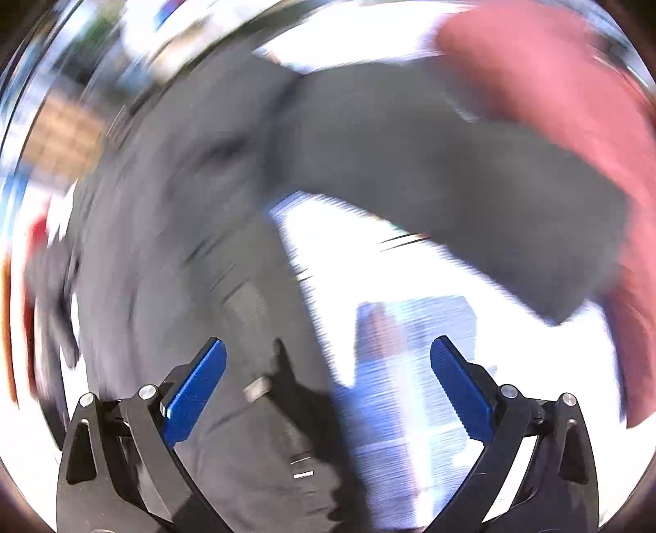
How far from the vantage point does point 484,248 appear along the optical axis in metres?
0.16

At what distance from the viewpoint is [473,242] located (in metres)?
0.16

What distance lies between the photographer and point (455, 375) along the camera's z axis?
83 millimetres

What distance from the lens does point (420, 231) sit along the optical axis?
0.18m

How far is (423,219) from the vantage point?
0.18 meters

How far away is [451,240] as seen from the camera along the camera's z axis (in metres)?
0.17

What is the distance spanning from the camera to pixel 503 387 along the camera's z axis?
0.204 feet

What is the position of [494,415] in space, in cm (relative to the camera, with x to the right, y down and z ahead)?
(5.1, 4.5, 5.4)

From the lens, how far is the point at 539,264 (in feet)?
0.47

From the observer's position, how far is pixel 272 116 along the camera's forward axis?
22.3 cm
